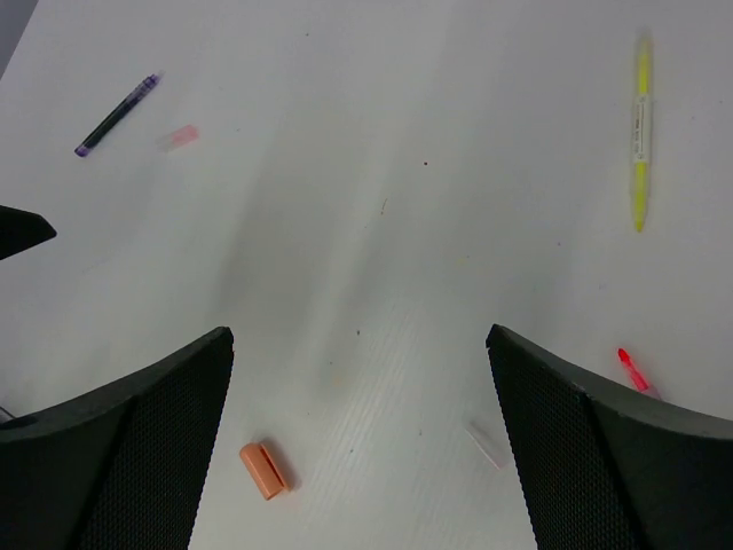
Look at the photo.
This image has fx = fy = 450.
nearest to cam (the surface at x=255, y=181|the surface at x=497, y=87): The surface at x=497, y=87.
nearest to cam (the surface at x=636, y=461|the surface at x=367, y=213): The surface at x=636, y=461.
nearest to cam (the surface at x=313, y=254|the surface at x=214, y=109): The surface at x=313, y=254.
the surface at x=313, y=254 / the surface at x=636, y=461 distance: 30 centimetres.
dist the surface at x=367, y=213 to the surface at x=199, y=139: 19 centimetres.
